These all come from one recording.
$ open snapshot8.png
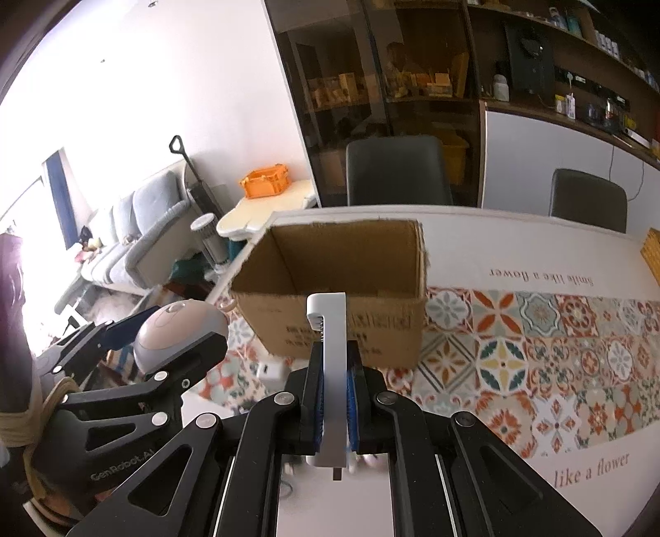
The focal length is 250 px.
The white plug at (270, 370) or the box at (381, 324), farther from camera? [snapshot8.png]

the white plug

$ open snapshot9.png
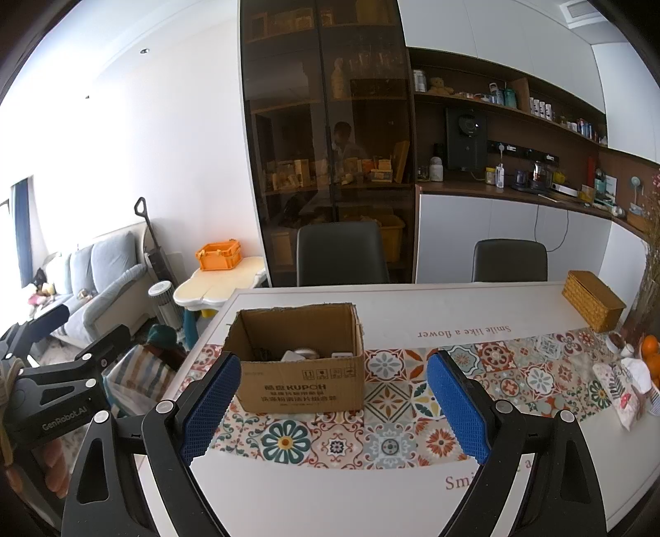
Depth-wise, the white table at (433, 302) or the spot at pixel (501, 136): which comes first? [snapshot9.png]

the white table at (433, 302)

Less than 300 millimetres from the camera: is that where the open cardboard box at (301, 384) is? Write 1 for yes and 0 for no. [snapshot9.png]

0

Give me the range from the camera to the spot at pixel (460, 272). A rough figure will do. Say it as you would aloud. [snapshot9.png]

one thousand two hundred fifty-five millimetres

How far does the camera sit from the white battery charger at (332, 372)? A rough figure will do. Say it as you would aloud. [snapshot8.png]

ninety-five millimetres

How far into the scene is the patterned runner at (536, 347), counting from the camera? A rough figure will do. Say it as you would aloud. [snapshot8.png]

three hundred millimetres

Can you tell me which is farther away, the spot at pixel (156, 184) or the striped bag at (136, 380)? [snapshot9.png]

the spot at pixel (156, 184)

